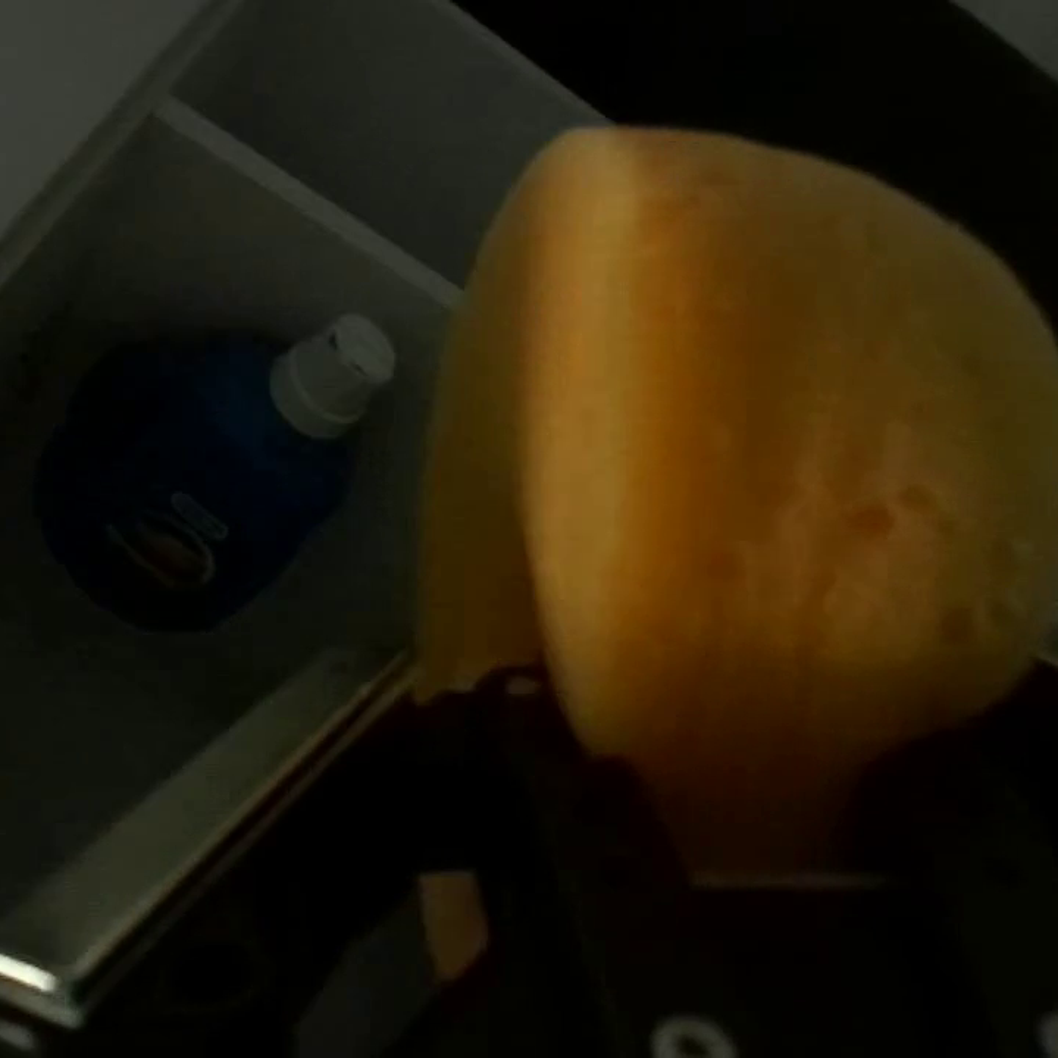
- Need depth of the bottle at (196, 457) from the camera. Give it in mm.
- 273 mm
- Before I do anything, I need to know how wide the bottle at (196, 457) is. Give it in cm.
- 7.9 cm
